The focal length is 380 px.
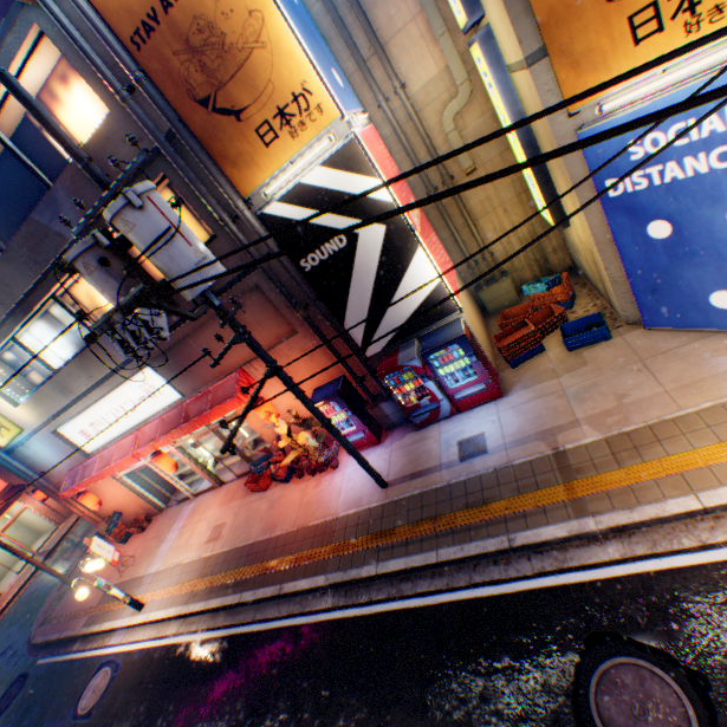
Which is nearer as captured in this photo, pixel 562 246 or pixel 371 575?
pixel 371 575

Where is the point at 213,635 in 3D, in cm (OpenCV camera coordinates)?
(-373, 676, 929)

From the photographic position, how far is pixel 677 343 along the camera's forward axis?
7540mm

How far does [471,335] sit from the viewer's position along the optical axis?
9176 millimetres

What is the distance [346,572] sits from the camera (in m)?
8.07

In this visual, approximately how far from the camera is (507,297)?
1197 centimetres

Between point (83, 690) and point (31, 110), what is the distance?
14421 mm

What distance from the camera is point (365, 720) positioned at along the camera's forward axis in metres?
5.96

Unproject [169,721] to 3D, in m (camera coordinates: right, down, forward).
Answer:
(-4.23, 7.82, 8.13)

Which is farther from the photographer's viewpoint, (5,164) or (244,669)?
(5,164)

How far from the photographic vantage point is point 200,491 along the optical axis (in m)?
15.3

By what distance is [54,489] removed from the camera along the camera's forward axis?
51.6 feet

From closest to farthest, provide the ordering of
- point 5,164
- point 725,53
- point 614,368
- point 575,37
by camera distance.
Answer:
1. point 725,53
2. point 575,37
3. point 614,368
4. point 5,164

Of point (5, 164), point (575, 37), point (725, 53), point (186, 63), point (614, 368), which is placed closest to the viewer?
point (725, 53)

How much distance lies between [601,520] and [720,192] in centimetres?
521

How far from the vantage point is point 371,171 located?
24.5 feet

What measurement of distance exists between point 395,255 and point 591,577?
672 centimetres

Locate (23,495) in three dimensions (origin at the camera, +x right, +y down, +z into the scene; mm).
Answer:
(-21232, 8268, 23230)

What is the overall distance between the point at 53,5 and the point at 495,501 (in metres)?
11.9

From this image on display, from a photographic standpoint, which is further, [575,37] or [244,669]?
[244,669]

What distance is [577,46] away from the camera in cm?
559

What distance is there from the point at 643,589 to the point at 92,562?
13638mm

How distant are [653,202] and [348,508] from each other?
879 centimetres
